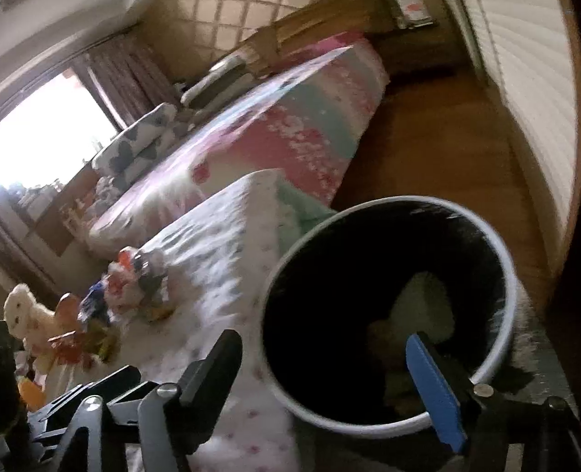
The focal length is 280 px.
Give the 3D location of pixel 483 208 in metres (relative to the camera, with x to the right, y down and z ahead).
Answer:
(0.613, -0.103, 0.751)

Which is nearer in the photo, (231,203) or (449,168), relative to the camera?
(231,203)

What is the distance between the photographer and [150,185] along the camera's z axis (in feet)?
3.32

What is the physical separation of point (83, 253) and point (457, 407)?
9.326ft

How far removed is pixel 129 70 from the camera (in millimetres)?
2461

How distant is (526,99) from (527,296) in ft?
1.89

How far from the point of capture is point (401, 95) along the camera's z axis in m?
1.78

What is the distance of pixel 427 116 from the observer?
4.472 feet

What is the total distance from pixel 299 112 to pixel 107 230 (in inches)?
46.29

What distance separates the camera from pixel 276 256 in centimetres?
31.1

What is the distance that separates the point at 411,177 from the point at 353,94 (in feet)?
1.61

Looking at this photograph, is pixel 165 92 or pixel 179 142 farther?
pixel 165 92

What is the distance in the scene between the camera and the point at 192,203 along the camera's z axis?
2.513ft

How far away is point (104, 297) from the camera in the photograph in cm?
32.4

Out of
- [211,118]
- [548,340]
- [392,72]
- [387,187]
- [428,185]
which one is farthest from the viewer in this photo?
[392,72]

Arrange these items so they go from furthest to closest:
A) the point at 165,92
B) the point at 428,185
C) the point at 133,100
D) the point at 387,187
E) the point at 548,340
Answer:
the point at 165,92 > the point at 133,100 > the point at 387,187 > the point at 428,185 > the point at 548,340

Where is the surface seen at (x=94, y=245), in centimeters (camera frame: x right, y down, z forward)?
(-132.8, 2.9, 157.0)

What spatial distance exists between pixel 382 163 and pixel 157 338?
1202mm

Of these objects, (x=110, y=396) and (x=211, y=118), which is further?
(x=211, y=118)

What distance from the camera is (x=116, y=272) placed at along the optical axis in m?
0.32

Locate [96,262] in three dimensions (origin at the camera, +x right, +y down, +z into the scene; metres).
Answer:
(-1.825, 0.195, 2.176)

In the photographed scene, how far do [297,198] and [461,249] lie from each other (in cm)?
31.7

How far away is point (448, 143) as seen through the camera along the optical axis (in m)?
1.09
